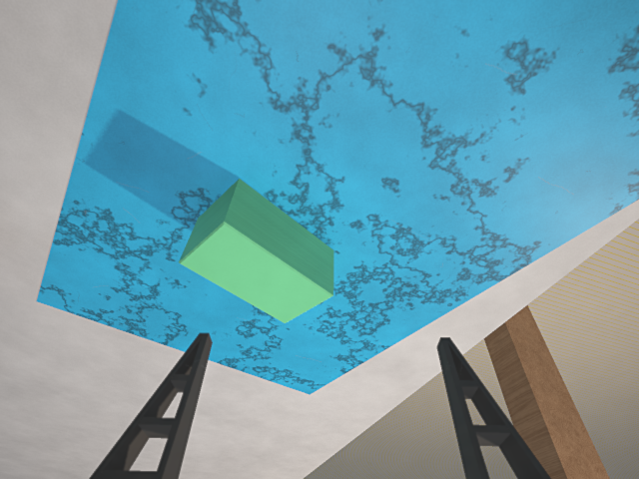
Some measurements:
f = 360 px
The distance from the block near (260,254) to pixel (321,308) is 11.2 centimeters.
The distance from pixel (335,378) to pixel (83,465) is 54.7 centimeters.
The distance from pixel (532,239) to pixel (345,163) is 13.2 centimeters.
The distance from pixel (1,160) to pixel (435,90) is 23.6 centimeters.
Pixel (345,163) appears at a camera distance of 19.5 centimeters.
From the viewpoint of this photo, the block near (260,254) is 19.0 centimeters away.
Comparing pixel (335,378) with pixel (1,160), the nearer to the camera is pixel (1,160).
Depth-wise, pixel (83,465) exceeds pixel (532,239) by 38.8 centimeters.
